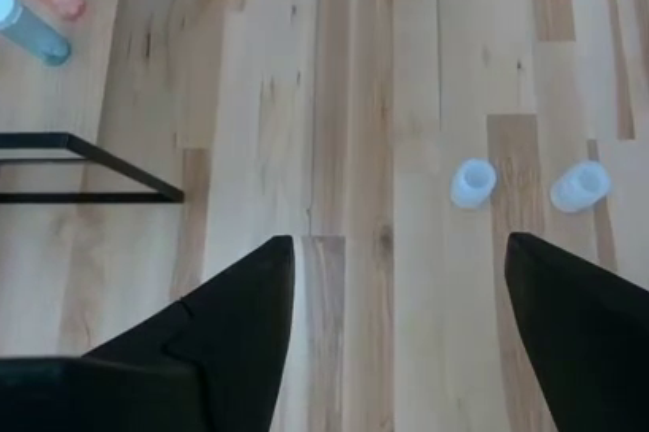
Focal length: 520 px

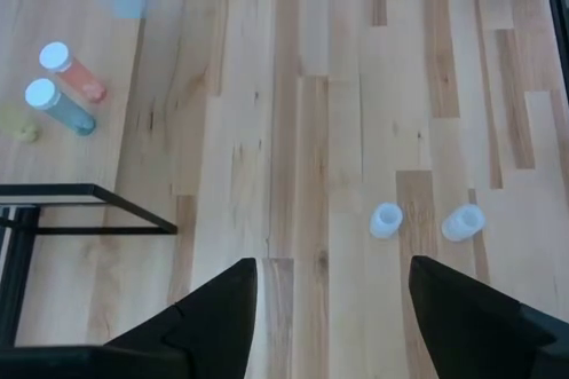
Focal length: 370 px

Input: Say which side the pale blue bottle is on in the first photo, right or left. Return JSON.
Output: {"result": "left"}
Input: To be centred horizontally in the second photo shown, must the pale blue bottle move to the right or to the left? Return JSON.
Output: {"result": "right"}
